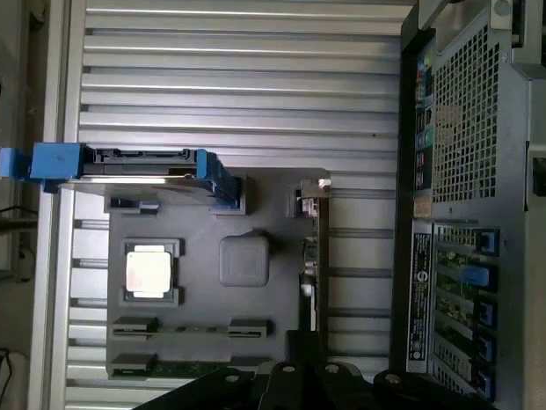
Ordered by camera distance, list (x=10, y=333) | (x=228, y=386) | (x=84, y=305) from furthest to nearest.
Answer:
(x=10, y=333) > (x=84, y=305) > (x=228, y=386)

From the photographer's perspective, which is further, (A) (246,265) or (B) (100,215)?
(B) (100,215)

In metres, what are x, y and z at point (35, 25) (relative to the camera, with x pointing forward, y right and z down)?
(1.246, -0.855, -0.648)

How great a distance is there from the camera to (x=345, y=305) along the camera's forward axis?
341mm

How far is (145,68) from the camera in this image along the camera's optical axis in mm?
358

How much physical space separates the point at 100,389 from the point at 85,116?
278 mm

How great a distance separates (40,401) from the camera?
344 millimetres

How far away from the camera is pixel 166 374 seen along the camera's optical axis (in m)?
0.319

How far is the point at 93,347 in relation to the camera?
0.345m

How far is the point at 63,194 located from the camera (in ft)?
1.156

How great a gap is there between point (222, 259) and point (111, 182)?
77 mm

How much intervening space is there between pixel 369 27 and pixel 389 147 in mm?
125

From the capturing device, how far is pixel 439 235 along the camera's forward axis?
31.5 cm

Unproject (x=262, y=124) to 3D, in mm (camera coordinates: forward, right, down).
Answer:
(352, -11, -81)

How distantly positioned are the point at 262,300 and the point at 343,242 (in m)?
0.098

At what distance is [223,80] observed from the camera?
35.4cm

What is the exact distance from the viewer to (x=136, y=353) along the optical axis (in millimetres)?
333

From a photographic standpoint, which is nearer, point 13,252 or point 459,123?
point 459,123

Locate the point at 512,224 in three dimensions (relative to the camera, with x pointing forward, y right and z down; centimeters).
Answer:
(18.4, 12.9, 1.1)

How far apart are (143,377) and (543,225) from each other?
1.067 feet

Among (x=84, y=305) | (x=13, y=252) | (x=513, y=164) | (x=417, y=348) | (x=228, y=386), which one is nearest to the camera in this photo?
(x=228, y=386)

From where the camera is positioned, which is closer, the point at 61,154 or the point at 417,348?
the point at 61,154

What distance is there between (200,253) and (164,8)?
257mm
